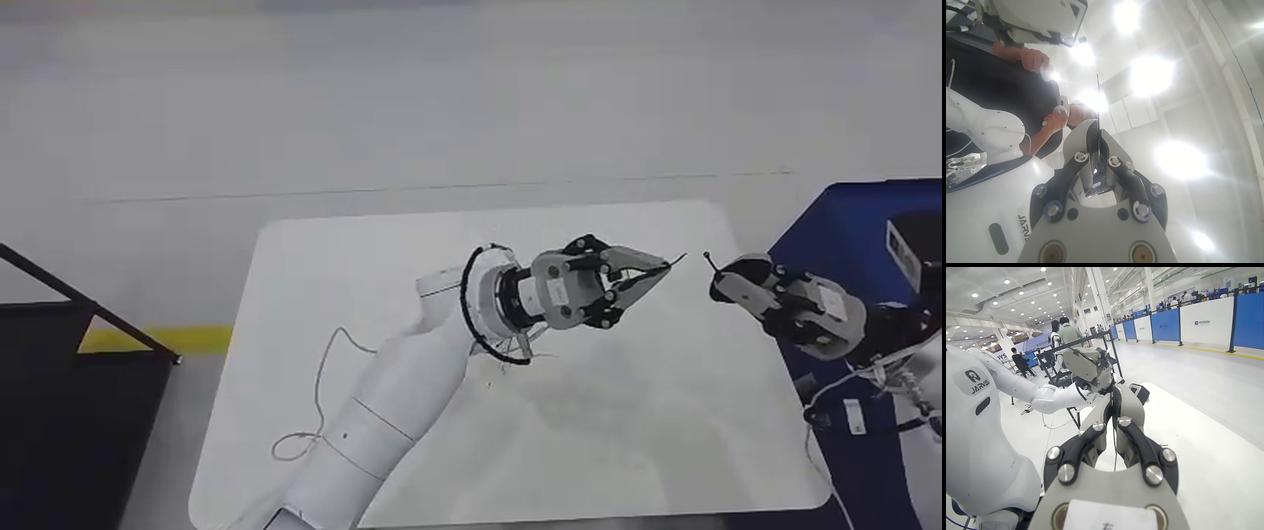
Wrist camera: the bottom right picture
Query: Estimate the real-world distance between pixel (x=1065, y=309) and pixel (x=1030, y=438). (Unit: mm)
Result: about 6705 mm
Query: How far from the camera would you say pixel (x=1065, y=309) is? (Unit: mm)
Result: about 6026 mm
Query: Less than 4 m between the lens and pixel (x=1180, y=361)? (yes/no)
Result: yes
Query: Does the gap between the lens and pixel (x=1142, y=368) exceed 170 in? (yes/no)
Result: no
